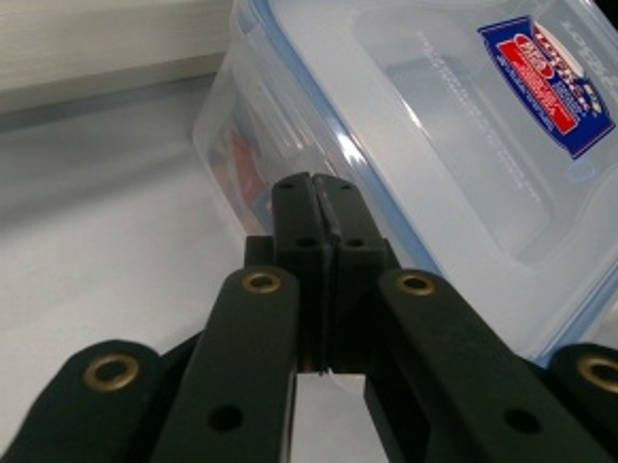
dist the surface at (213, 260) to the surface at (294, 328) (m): 0.088
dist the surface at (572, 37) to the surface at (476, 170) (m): 0.105
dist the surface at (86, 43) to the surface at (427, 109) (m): 0.111
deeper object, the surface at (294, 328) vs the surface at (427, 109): surface at (427, 109)
